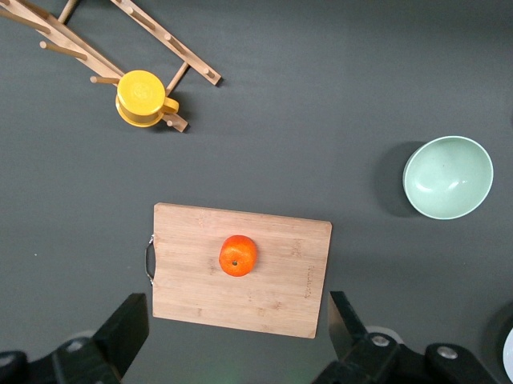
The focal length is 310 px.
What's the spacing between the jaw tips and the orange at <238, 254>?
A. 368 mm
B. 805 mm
A.
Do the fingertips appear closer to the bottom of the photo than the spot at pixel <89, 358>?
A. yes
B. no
B.
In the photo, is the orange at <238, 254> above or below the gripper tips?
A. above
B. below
A.
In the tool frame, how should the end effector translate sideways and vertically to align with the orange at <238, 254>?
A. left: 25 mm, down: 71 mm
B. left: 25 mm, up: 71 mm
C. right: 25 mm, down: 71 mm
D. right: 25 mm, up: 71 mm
A.
